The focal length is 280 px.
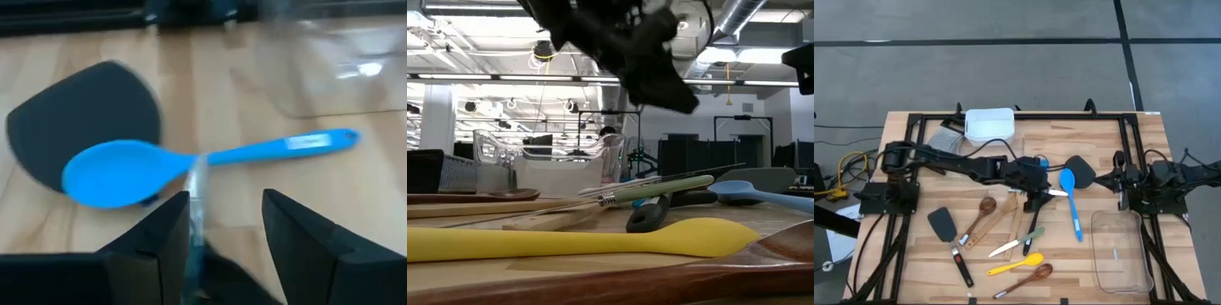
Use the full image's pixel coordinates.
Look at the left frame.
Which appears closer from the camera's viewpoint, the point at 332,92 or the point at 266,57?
the point at 332,92

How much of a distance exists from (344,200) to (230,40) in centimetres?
25.0

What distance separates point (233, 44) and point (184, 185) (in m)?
0.216

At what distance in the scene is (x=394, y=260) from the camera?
0.043m

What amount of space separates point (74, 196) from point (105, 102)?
87mm

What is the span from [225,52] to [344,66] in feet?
0.486

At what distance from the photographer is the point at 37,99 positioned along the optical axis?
0.768ft

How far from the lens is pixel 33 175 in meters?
0.226

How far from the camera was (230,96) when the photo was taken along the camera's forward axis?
31.6 cm

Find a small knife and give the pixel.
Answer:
[195,196]

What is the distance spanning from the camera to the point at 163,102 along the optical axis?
1.024 feet

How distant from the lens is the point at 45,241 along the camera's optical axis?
228mm

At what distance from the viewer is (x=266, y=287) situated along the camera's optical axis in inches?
8.11

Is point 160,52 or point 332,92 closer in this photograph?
point 332,92

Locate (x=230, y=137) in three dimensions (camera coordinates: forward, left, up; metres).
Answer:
(0.284, -0.028, 0.015)

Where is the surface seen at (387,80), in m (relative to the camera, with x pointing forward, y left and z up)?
(0.321, -0.216, 0.084)

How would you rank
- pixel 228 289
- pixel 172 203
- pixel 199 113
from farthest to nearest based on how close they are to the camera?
pixel 199 113 > pixel 228 289 > pixel 172 203

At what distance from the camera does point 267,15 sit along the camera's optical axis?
387 millimetres
